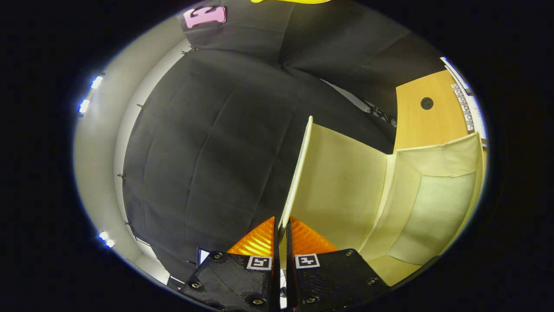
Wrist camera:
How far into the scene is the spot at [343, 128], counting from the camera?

About 734 millimeters

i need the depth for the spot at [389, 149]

About 785 millimeters

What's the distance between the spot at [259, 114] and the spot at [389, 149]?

About 900 millimeters

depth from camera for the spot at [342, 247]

About 171 millimeters

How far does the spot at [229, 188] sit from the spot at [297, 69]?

About 867 millimeters

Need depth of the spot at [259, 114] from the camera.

About 696 millimeters

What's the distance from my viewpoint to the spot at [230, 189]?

About 718 millimeters

